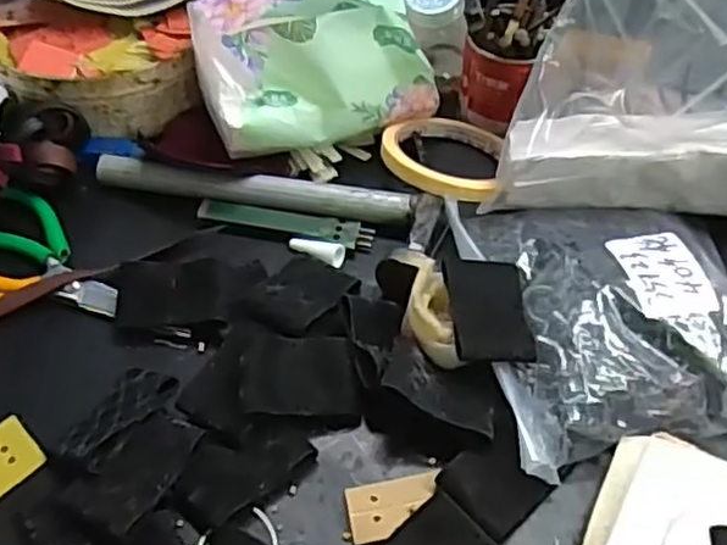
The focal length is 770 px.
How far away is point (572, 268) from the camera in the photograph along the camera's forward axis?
0.413 metres

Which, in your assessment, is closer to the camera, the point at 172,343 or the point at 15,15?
the point at 172,343

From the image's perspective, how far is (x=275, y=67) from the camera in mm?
475

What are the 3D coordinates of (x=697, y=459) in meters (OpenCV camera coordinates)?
(0.151, 0.084, 0.355)

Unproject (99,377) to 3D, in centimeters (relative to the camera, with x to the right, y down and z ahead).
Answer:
(-14.0, 5.5, 41.0)

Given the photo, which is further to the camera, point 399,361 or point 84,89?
point 84,89

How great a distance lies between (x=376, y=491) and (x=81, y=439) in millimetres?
142

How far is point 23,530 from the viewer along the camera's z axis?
351 millimetres

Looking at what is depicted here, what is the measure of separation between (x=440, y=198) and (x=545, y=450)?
165 mm

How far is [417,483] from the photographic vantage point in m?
0.375

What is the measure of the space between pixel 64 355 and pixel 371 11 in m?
0.273

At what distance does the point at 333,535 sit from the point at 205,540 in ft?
0.191

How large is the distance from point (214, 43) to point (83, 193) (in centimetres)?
13.4

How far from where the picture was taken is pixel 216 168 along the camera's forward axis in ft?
1.595

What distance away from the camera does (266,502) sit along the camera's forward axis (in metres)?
0.369

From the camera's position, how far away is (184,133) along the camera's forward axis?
0.533 metres

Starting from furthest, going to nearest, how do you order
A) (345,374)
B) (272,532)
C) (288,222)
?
(288,222) > (345,374) > (272,532)

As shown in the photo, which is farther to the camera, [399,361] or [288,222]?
[288,222]

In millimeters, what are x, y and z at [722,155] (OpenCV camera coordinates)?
(200, -65, 430)

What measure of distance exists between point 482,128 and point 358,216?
0.400 ft

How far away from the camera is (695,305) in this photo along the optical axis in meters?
0.391

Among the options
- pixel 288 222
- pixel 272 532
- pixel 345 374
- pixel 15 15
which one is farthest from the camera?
pixel 15 15

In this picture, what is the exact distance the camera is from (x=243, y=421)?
0.379m
